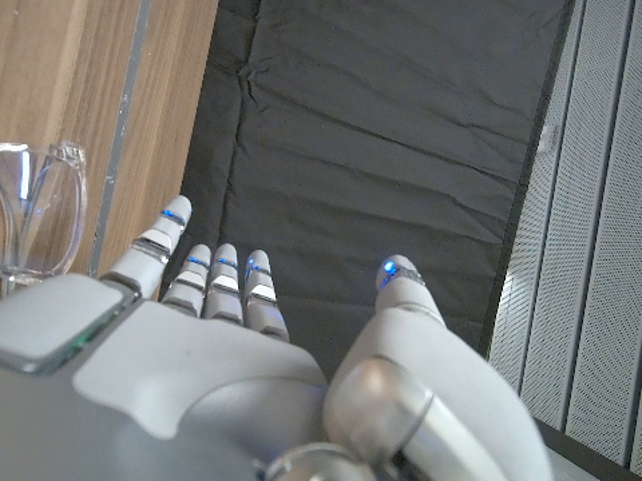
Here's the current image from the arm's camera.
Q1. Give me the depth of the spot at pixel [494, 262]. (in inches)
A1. 33.5 in

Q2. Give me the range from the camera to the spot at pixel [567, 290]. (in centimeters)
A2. 140.3 cm

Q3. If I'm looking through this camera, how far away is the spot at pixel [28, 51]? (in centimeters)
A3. 12.4 cm

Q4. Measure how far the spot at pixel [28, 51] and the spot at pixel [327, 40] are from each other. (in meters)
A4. 0.650 m

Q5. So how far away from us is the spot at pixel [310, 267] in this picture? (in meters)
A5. 0.662 m

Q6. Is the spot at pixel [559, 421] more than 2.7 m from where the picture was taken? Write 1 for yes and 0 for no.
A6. 0

